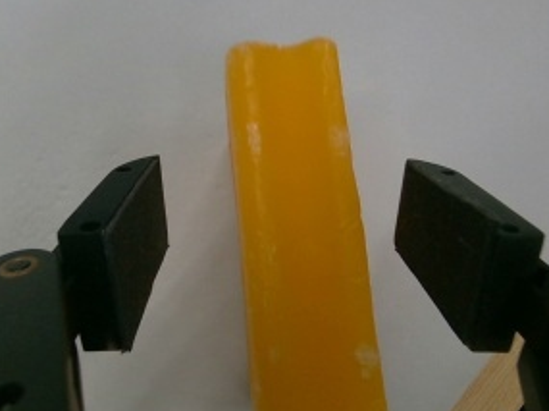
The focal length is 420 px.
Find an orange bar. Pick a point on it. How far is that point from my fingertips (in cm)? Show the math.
Where the fingertips would meet: at (272, 180), depth ~ 10.8 cm
Orange bar: at (318, 388), depth ~ 9.2 cm
Forward = object depth - fingertip depth = 9.2 - 10.8 = -1.6 cm
Right of the fingertips ~ 0.9 cm
Down from the fingertips ~ 4.6 cm
Distance = sqrt(forward**2 + right**2 + down**2) = sqrt((-1.6)**2 + 0.9**2 + 4.6**2) = 5.0 cm
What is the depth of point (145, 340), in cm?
15.3
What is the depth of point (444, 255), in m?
0.089
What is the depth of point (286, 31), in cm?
18.1
